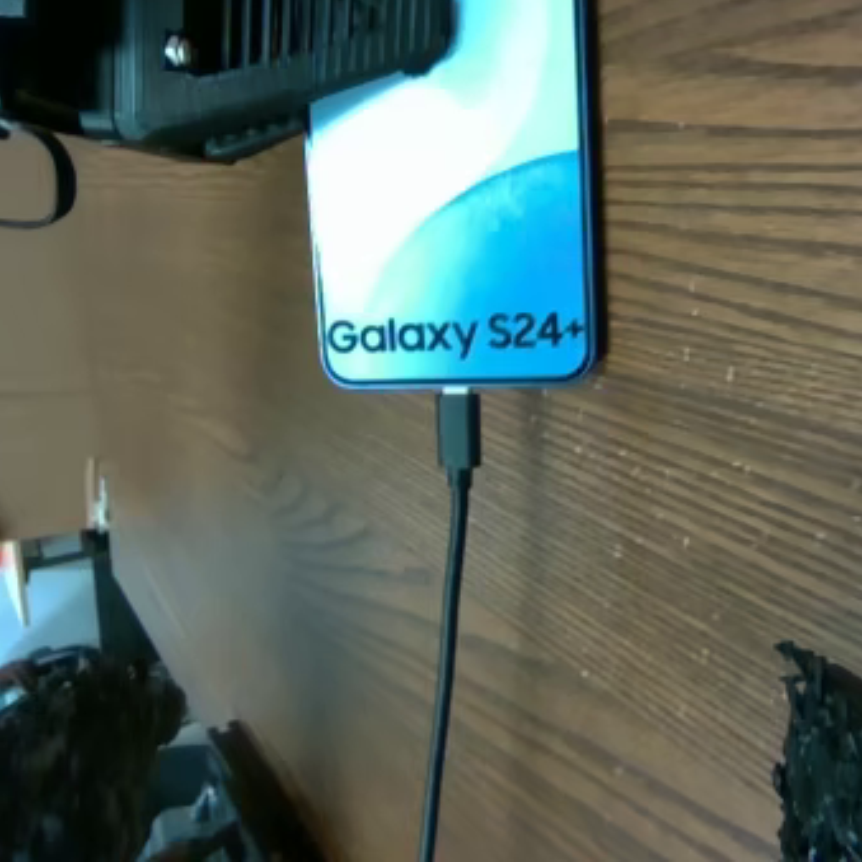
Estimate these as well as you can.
<question>Which way should you move, and how far in each direction, so you point directly at the phone near (x=448, y=151)?</question>
<answer>left by 9 millimetres / up by 41 millimetres</answer>
<question>What's the camera depth reading for the phone near (x=448, y=151)?</question>
<answer>roughly 214 millimetres</answer>
